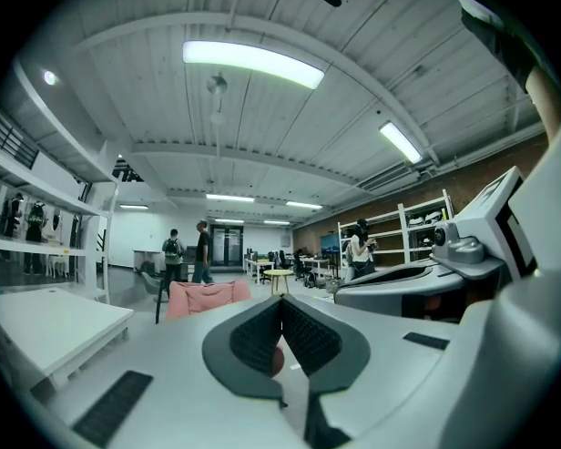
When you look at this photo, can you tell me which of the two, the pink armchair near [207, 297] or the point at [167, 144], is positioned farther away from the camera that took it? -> the point at [167, 144]
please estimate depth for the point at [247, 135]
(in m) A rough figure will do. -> 1.97 meters
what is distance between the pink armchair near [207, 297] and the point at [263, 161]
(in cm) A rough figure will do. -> 228 centimeters
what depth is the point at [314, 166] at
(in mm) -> 2835 millimeters
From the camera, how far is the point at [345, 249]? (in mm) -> 4020 millimeters
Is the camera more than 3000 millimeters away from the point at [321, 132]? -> no
